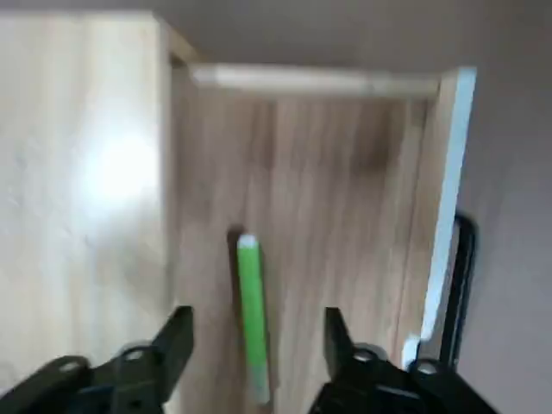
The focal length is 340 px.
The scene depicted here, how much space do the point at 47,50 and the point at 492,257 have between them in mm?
409

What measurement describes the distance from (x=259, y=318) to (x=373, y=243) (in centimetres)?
8.8

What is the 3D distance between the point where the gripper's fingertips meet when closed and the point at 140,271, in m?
0.061

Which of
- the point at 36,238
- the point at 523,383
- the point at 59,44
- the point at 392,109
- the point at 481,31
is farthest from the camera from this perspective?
the point at 523,383

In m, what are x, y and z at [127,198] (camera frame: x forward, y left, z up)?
(0.152, 0.068, 0.006)

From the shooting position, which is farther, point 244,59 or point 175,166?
point 244,59

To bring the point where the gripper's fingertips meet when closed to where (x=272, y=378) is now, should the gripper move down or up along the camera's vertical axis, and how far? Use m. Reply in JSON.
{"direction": "down", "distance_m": 0.069}

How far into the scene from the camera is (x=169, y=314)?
0.533ft

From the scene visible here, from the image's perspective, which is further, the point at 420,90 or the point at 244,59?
the point at 244,59

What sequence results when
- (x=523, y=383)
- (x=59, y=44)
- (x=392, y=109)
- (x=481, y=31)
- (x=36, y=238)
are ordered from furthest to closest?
(x=523, y=383), (x=481, y=31), (x=392, y=109), (x=36, y=238), (x=59, y=44)

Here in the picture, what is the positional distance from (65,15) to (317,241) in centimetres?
17.3

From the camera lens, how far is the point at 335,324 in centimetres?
12.7

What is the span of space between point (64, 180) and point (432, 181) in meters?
0.182

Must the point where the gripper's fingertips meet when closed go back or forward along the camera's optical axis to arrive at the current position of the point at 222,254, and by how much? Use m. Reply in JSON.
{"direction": "forward", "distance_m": 0.059}

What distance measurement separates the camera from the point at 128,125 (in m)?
0.145

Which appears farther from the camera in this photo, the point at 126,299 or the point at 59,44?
the point at 126,299

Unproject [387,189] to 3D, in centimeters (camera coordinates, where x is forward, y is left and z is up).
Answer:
(20.5, -6.8, 1.4)

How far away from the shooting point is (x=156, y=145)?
14.6cm

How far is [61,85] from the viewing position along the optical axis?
0.144 meters

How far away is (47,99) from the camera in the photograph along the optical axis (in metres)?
0.146

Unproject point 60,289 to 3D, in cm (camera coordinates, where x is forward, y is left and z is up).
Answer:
(16.5, 10.8, -3.9)

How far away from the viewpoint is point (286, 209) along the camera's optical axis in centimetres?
21.5

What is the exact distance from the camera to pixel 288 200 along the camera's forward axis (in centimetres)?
21.4

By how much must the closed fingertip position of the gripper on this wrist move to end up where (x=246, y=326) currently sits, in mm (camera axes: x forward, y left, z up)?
(65, 12, -25)

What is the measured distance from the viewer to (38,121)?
149 millimetres

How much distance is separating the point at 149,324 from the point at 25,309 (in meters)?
0.067

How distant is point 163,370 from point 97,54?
128 millimetres
